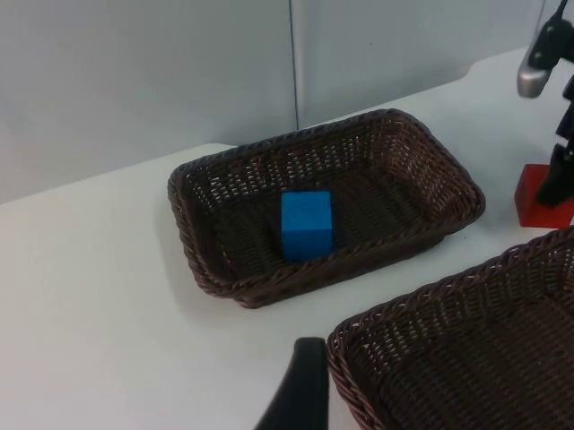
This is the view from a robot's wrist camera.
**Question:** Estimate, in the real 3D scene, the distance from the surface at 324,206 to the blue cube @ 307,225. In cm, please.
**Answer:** About 3.0 cm

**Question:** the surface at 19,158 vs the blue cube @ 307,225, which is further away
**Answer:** The surface at 19,158

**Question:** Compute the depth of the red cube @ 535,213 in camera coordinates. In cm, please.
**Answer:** About 58.6 cm

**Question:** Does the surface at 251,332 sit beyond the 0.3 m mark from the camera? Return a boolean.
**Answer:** True

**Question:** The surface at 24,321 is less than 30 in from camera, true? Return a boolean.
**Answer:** True

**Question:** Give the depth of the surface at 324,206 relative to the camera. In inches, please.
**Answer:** About 21.4 in

